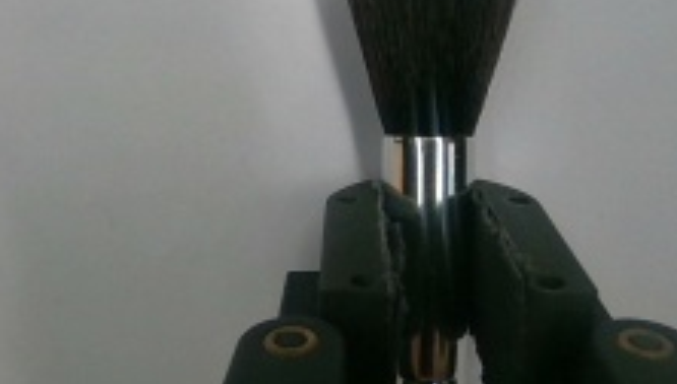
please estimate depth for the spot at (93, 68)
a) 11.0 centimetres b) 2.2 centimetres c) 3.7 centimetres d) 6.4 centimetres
a
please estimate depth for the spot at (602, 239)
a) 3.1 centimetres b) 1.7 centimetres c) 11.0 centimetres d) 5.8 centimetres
c
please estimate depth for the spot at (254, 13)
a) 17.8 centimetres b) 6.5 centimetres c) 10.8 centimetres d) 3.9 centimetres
c
